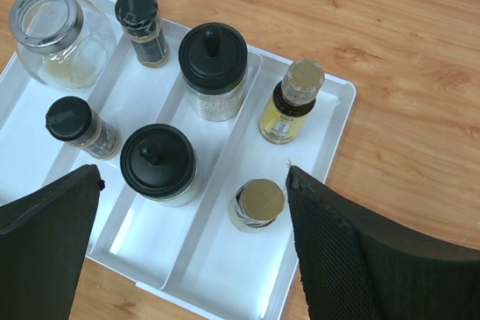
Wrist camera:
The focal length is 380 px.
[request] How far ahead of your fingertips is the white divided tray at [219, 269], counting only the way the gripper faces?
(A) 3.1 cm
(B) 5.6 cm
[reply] (B)
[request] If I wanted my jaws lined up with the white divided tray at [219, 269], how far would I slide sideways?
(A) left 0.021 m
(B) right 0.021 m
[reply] (B)
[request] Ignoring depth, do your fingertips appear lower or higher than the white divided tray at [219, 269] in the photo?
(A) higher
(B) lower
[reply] (A)
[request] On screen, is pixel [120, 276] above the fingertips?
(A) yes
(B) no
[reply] (B)
